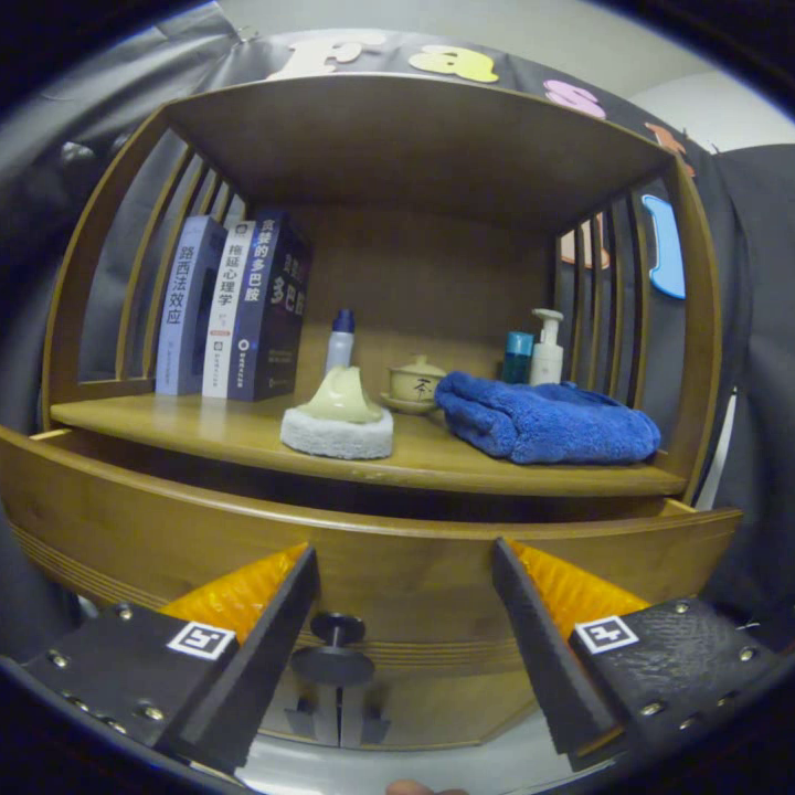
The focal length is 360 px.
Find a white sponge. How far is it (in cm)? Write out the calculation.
Pixel: (322, 437)
Edge pixels: (280, 432), (392, 434)
Size in the image = √((392 - 280)² + (434 - 432)²) = 112 px
Actual size ≈ 7.1 cm
Distance from the camera = focal length × actual size / size in the image = 360 × 7.1 / 112 = 22.8 cm
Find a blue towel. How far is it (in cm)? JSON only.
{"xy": [553, 423], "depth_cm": 24.0}
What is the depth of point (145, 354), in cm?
32.8
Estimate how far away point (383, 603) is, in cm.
14.0
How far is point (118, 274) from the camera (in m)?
0.435
